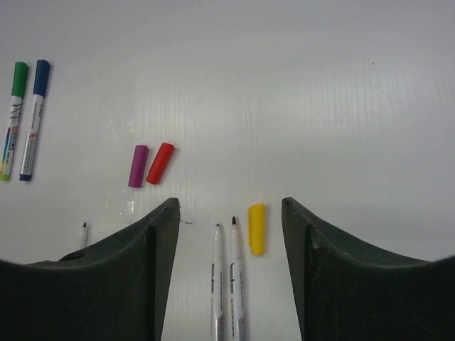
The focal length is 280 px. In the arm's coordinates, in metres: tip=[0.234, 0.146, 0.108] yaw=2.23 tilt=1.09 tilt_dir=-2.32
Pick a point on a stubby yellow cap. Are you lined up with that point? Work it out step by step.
Stubby yellow cap: pixel (256, 229)
Going straight down, the gripper lands at: (262, 210)
Error right in the image ≈ -0.006 m
Error up in the image ≈ -0.016 m
Image right, in the arm's axes = (cos(yaw), sin(yaw)) = (cos(2.23), sin(2.23)) = (-0.612, 0.790)
Image up, in the arm's axes = (-sin(yaw), cos(yaw)) = (-0.790, -0.612)
Move = error right * image right + error up * image up = -0.006 * (-0.612, 0.790) + (-0.016) * (-0.790, -0.612) = (0.016, 0.005) m
New position = tip + move = (0.234, 0.146) + (0.016, 0.005) = (0.250, 0.151) m
Distance to move = sqrt(0.016^2 + 0.005^2) = 0.017 m
Lined up (within 0.02 m)? 0.017 < 0.02, so yes
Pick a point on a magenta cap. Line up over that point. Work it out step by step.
Magenta cap: pixel (138, 165)
Going straight down, the gripper lands at: (262, 210)
Error right in the image ≈ -0.118 m
Error up in the image ≈ 0.045 m
Image right, in the arm's axes = (cos(yaw), sin(yaw)) = (cos(2.23), sin(2.23)) = (-0.612, 0.790)
Image up, in the arm's axes = (-sin(yaw), cos(yaw)) = (-0.790, -0.612)
Move = error right * image right + error up * image up = -0.118 * (-0.612, 0.790) + 0.045 * (-0.790, -0.612) = (0.037, -0.121) m
New position = tip + move = (0.234, 0.146) + (0.037, -0.121) = (0.271, 0.025) m
Distance to move = sqrt(0.037^2 + (-0.121)^2) = 0.127 m
Already lined up (within 0.02 m)? 0.127 >= 0.02, so no
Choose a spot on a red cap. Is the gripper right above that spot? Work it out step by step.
Red cap: pixel (160, 162)
Going straight down, the gripper lands at: (262, 210)
Error right in the image ≈ -0.095 m
Error up in the image ≈ 0.046 m
Image right, in the arm's axes = (cos(yaw), sin(yaw)) = (cos(2.23), sin(2.23)) = (-0.612, 0.790)
Image up, in the arm's axes = (-sin(yaw), cos(yaw)) = (-0.790, -0.612)
Move = error right * image right + error up * image up = -0.095 * (-0.612, 0.790) + 0.046 * (-0.790, -0.612) = (0.022, -0.103) m
New position = tip + move = (0.234, 0.146) + (0.022, -0.103) = (0.256, 0.043) m
Distance to move = sqrt(0.022^2 + (-0.103)^2) = 0.105 m
Lined up (within 0.02 m)? 0.105 >= 0.02, so no
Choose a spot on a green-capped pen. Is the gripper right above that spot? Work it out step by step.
Green-capped pen: pixel (13, 117)
Going straight down, the gripper lands at: (262, 210)
Error right in the image ≈ -0.290 m
Error up in the image ≈ 0.112 m
Image right, in the arm's axes = (cos(yaw), sin(yaw)) = (cos(2.23), sin(2.23)) = (-0.612, 0.790)
Image up, in the arm's axes = (-sin(yaw), cos(yaw)) = (-0.790, -0.612)
Move = error right * image right + error up * image up = -0.290 * (-0.612, 0.790) + 0.112 * (-0.790, -0.612) = (0.089, -0.298) m
New position = tip + move = (0.234, 0.146) + (0.089, -0.298) = (0.323, -0.152) m
Distance to move = sqrt(0.089^2 + (-0.298)^2) = 0.311 m
Lined up (within 0.02 m)? 0.311 >= 0.02, so no
